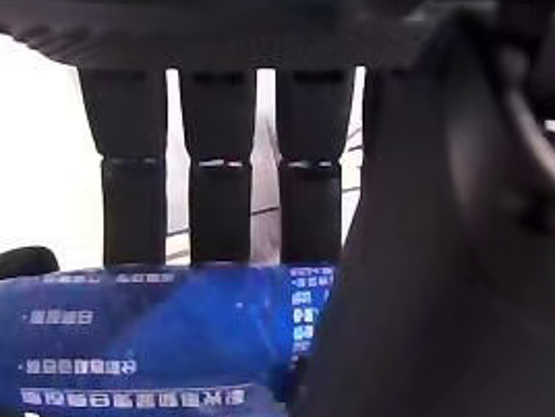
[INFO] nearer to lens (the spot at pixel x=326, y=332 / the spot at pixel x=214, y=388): spot at pixel x=326, y=332
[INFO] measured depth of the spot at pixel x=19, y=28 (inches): 2.6
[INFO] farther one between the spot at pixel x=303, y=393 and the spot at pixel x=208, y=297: spot at pixel x=208, y=297
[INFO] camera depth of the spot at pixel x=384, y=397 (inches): 2.6
